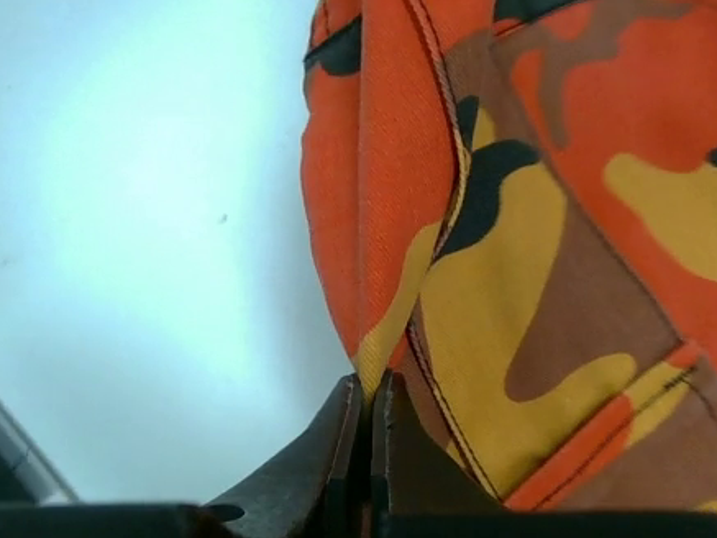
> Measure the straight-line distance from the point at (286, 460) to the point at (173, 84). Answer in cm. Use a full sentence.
The actual distance between the point at (286, 460) and the point at (173, 84) is close to 22.4 cm.
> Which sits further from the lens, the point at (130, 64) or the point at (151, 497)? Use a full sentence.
Between the point at (130, 64) and the point at (151, 497), the one that lies farther from the camera is the point at (130, 64).
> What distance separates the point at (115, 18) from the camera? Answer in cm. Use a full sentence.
The point at (115, 18) lies at roughly 30.1 cm from the camera.
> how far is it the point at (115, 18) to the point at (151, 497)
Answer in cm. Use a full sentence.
Measured point to point, the point at (115, 18) and the point at (151, 497) are 20.8 cm apart.
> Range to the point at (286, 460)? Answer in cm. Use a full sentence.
Seen from the camera, the point at (286, 460) lies at a depth of 9.6 cm.
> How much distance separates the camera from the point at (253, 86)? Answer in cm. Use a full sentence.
The distance between the lens and the point at (253, 86) is 27.1 cm.
